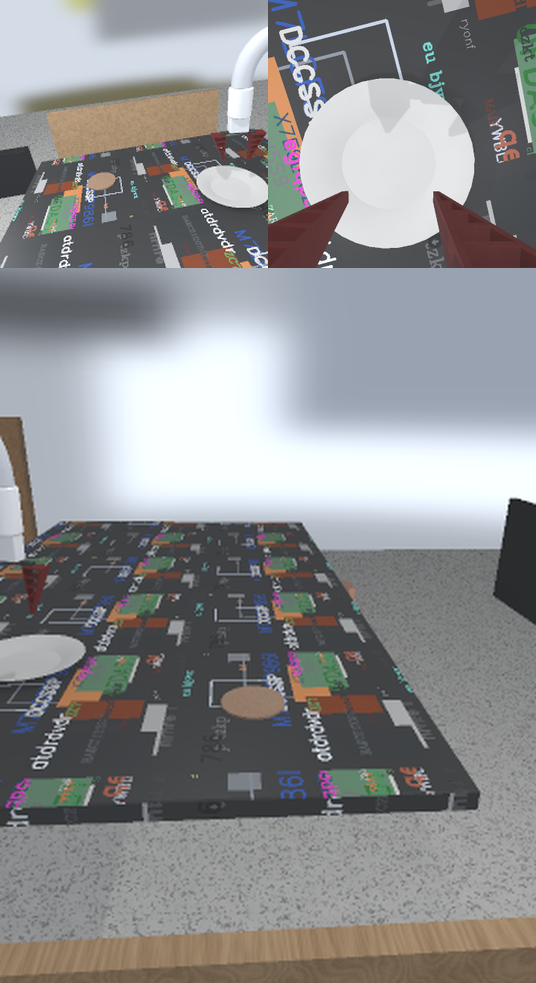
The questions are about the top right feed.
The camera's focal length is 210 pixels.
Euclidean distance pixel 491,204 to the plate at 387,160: 14.4 centimeters
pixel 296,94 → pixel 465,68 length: 19.7 centimeters
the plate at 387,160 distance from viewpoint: 24.6 centimeters
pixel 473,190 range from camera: 25.5 centimeters
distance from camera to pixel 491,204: 25.8 centimeters
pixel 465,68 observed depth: 23.7 centimeters
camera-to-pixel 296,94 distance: 24.0 centimeters
